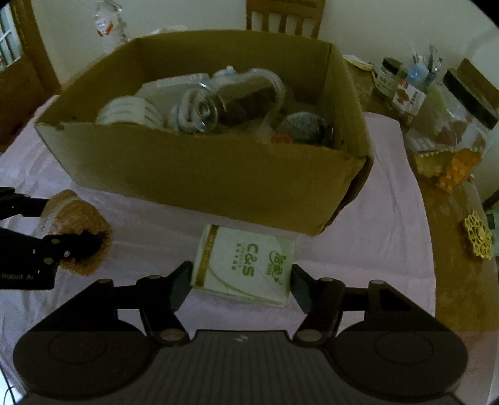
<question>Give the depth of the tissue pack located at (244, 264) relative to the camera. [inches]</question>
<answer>4.9</answer>
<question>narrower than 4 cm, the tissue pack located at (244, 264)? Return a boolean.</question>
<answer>False</answer>
